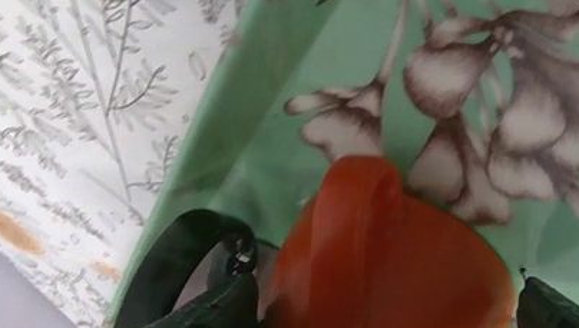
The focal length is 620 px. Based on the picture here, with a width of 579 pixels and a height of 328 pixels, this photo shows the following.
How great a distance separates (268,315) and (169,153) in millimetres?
78

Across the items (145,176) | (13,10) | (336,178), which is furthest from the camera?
(145,176)

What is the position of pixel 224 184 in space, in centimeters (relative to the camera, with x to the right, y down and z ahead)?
(-1.9, 0.6, 19.0)

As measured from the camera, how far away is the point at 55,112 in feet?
0.73

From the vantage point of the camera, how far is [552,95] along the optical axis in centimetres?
10.7

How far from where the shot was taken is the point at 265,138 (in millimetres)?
163

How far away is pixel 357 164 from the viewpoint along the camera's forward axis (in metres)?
0.14

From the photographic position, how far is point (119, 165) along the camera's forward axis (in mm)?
228

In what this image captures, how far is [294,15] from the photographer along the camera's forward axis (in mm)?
117

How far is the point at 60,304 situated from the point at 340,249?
33.5 centimetres

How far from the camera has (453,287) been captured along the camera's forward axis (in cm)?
13.3

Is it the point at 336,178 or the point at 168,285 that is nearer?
the point at 336,178

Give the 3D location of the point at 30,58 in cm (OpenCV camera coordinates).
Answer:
(-7.7, -3.1, 20.4)

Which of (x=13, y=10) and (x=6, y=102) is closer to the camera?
(x=13, y=10)

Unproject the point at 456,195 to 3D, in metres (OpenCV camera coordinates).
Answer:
(0.039, 0.007, 0.139)

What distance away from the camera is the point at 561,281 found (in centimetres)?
14.1

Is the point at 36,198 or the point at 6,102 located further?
the point at 36,198

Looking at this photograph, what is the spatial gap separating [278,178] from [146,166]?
63 millimetres

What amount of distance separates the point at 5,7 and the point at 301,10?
0.362 feet

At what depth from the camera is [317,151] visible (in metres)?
0.15

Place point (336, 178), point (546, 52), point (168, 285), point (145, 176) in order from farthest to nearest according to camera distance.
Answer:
point (145, 176)
point (168, 285)
point (336, 178)
point (546, 52)

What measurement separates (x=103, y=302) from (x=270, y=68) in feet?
0.89

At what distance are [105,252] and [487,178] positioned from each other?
0.22 meters
